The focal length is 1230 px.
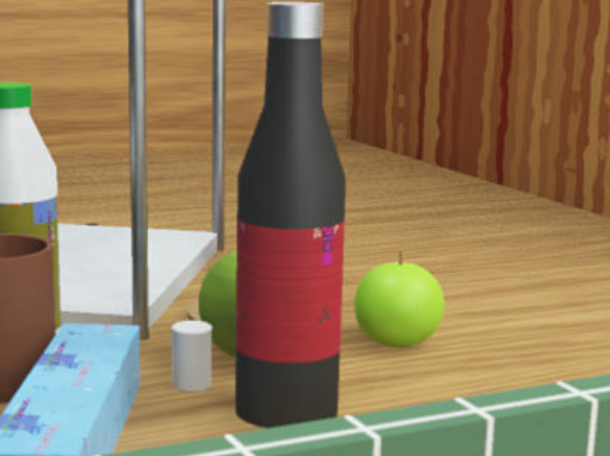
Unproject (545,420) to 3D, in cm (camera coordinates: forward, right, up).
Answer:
(40.9, 8.0, -6.4)

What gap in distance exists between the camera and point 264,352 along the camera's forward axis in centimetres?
67.7

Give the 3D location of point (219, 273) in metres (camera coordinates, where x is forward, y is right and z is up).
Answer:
(0.777, -0.054, -0.029)

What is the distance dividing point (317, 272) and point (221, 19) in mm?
431

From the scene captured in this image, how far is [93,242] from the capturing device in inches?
40.96

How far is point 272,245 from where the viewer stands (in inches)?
26.08

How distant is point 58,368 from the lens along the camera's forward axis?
25.94 inches

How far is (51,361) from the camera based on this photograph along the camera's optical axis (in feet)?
2.20

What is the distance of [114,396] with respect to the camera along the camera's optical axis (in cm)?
64.9

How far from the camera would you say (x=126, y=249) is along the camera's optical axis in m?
1.02

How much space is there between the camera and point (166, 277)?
0.94 meters

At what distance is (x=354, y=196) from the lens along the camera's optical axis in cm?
134.2

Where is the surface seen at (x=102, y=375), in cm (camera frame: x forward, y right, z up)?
(65.0, -10.8, -7.8)
